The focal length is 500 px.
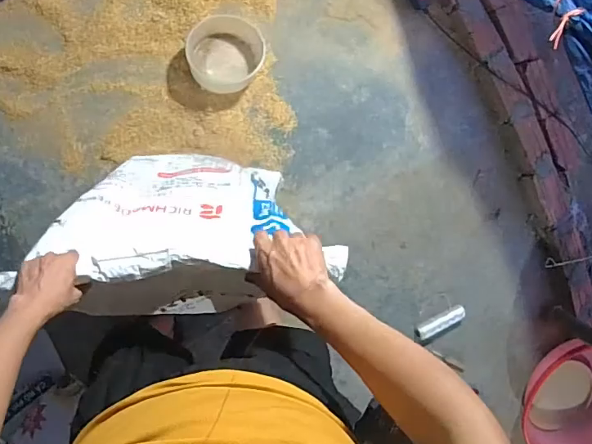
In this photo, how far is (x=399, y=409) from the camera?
1.258ft

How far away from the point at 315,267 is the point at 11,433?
41.03 inches

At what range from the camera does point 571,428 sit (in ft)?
4.84

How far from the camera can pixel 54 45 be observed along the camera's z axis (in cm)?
111.4

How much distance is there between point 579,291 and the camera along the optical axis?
1.43 metres

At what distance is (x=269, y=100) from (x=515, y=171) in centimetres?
75.4

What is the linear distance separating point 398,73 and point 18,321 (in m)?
1.17

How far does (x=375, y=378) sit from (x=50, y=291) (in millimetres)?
359

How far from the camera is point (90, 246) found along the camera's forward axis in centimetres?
59.7

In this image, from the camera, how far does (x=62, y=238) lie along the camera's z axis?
62.3cm

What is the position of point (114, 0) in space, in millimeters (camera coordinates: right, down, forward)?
(-433, -586, 1144)

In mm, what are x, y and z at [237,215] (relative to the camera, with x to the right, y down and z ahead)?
(-89, -10, 776)

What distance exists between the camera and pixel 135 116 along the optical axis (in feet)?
3.83

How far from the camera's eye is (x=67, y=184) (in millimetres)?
1147

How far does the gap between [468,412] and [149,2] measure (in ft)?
3.87

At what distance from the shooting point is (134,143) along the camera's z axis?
117.2 centimetres

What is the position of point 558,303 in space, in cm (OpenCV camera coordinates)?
(84.6, 22.0, 143.6)
